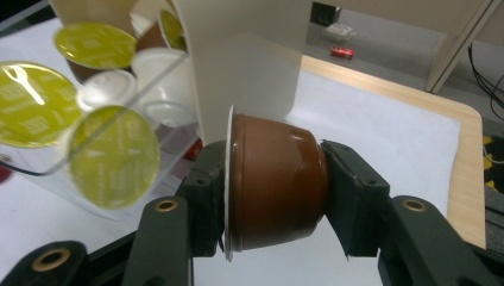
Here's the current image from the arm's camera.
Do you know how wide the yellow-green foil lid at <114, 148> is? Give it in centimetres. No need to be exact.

~5 centimetres

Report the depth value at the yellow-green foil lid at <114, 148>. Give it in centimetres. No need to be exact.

~13 centimetres

